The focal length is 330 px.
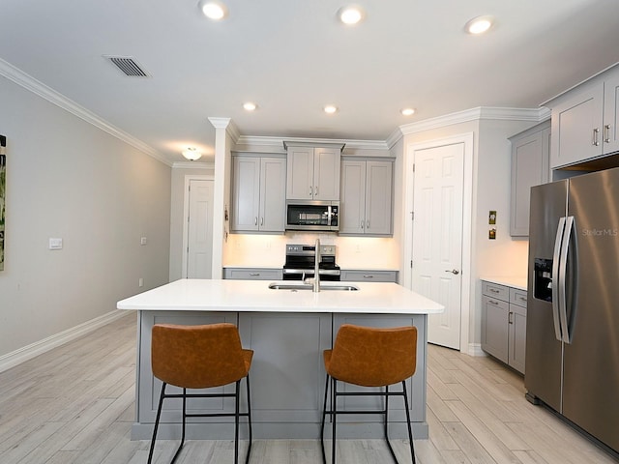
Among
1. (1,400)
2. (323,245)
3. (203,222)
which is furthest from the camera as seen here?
(203,222)

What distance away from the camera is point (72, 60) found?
2.67 m

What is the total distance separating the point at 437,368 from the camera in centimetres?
317

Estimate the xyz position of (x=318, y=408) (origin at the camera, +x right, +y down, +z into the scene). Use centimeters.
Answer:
(6, 110, 206)

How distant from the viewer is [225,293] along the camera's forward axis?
7.07ft

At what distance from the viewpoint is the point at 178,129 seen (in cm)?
441

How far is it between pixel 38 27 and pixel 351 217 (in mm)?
3571

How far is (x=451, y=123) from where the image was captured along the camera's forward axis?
374 centimetres

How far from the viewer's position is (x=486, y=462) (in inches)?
73.0

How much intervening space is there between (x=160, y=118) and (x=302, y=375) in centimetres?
351

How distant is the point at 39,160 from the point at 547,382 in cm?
474

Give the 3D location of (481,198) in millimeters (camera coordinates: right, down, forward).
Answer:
(1848, -359, 3545)

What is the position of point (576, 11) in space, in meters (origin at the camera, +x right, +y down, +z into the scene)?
(1.60, -1.33, 1.98)

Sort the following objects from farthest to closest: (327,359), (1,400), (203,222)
(203,222) → (1,400) → (327,359)

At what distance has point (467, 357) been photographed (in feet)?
11.4

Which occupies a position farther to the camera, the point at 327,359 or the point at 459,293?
the point at 459,293

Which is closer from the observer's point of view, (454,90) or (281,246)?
(454,90)

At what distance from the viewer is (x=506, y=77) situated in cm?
282

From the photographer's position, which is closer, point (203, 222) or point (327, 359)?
point (327, 359)

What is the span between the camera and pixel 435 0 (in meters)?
1.93

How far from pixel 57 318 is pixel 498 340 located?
178 inches

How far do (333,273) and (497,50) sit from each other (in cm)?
287

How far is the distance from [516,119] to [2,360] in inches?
215
